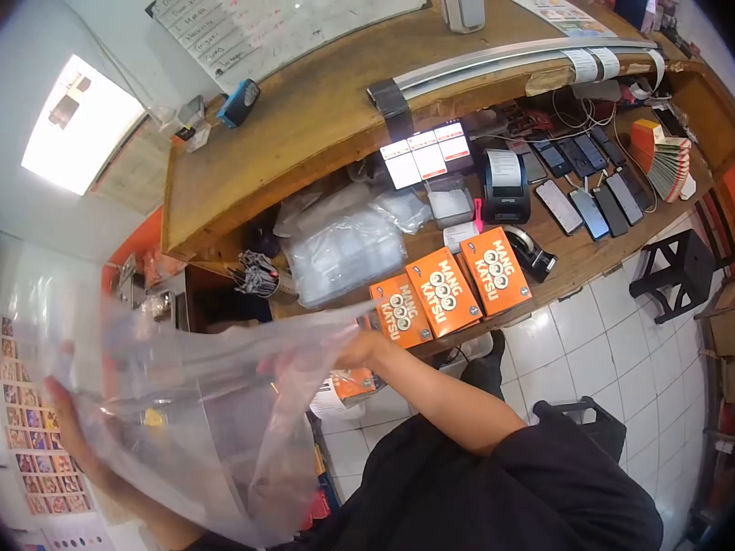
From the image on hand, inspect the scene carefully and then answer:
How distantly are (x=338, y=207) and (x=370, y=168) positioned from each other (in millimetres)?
171

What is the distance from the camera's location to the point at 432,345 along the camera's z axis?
0.650m

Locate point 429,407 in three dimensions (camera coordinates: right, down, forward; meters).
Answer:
(0.085, 0.178, 0.344)

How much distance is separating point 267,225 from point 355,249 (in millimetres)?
297

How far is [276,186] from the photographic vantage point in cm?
46.5

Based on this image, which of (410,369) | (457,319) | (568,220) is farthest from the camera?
(568,220)

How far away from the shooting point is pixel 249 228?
0.815 metres

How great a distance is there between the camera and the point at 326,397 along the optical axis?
1.805 feet

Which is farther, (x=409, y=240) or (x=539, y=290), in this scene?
(x=409, y=240)

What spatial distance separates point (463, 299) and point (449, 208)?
0.277 m

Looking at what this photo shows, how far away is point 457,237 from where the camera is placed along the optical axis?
66.8cm

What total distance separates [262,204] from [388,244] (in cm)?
38.0

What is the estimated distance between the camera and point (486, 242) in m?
0.584

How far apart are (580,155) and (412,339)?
771 millimetres

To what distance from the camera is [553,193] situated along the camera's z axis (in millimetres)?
654

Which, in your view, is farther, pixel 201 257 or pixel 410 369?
pixel 201 257

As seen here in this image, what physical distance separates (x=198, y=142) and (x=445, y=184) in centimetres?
65.6

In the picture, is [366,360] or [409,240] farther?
[409,240]

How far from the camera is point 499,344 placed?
4.073ft

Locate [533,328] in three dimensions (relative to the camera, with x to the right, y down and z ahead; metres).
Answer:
(0.846, 0.270, 1.239)

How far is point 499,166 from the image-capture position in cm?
62.6

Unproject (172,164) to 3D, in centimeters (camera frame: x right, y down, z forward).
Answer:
(-52.5, -30.3, 58.5)

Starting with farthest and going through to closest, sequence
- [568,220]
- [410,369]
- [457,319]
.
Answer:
[568,220]
[457,319]
[410,369]
